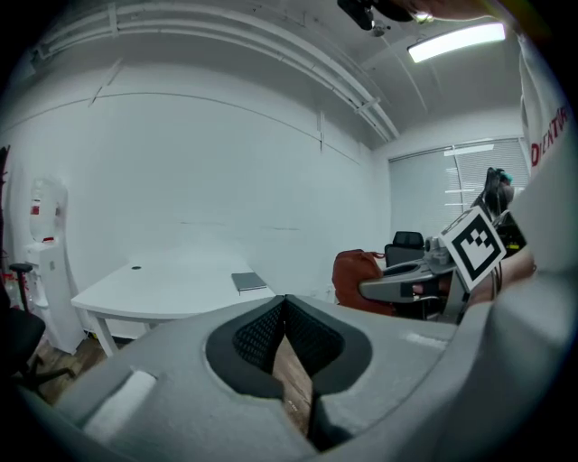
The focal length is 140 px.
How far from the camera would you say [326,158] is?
1.546 metres

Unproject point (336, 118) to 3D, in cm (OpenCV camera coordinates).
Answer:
(73.6, -172.0, 170.5)

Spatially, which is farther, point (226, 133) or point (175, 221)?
point (226, 133)

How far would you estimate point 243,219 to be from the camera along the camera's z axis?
1064mm

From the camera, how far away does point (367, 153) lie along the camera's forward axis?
211.1 cm

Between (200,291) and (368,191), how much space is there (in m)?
2.515

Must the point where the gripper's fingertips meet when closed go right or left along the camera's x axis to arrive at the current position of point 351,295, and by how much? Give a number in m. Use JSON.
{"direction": "right", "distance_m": 0.088}

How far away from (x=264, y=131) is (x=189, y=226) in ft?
3.528

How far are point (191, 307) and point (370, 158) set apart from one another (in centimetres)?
306.4

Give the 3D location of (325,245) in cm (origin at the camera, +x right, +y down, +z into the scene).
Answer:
(42.3, 19.0, 153.0)

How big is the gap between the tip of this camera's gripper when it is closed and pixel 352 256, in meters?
0.129

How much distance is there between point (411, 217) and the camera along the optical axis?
166.9 cm

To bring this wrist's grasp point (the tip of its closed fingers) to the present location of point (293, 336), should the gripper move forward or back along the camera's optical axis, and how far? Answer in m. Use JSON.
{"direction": "back", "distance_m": 0.027}

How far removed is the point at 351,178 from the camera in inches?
71.36

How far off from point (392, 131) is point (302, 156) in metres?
1.808

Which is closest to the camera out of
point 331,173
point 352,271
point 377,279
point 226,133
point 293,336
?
point 293,336

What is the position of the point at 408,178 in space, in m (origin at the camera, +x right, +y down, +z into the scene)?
(1.910, -0.819, 1.684)

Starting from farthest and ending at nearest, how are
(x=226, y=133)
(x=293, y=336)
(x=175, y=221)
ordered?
(x=226, y=133)
(x=175, y=221)
(x=293, y=336)

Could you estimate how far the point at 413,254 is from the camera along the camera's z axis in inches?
46.03

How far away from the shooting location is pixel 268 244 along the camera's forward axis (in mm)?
1175

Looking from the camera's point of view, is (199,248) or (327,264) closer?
(199,248)

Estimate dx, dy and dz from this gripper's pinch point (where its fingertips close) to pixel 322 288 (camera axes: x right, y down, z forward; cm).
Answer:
(39.8, 65.2, 141.8)

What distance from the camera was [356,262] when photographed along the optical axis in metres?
0.192

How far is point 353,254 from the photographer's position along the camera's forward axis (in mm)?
200

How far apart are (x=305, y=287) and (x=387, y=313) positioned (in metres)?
1.343

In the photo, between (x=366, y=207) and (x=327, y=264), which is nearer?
(x=327, y=264)

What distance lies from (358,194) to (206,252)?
6.786 feet
